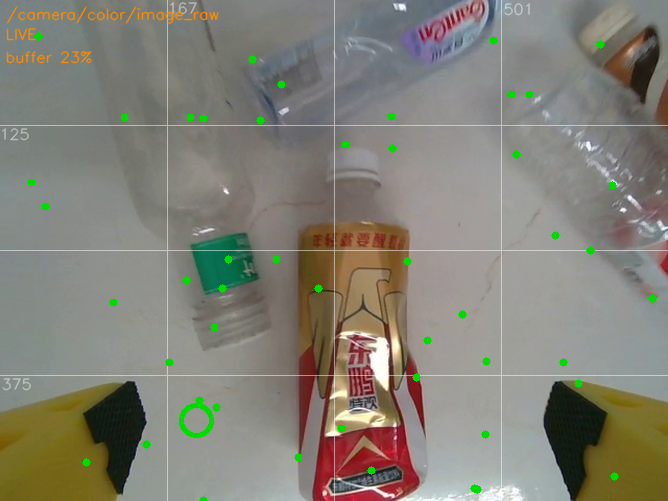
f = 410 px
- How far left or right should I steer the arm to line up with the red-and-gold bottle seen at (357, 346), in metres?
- Right: 0.009 m.
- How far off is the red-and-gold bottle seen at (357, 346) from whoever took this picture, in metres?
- Approx. 0.197 m.
